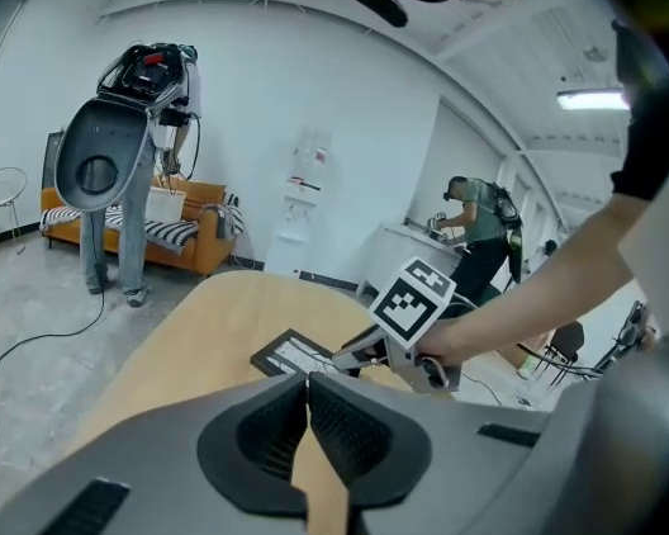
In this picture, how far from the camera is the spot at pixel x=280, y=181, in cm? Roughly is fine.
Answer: 151 cm.
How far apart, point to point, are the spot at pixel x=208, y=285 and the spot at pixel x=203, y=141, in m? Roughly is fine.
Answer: 1.56 m.
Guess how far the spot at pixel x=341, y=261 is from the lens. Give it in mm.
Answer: 1902 mm.
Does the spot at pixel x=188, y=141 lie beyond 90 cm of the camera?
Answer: Yes.
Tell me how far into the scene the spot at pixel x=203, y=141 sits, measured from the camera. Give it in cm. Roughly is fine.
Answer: 121 cm.
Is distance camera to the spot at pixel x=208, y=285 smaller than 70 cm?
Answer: Yes.
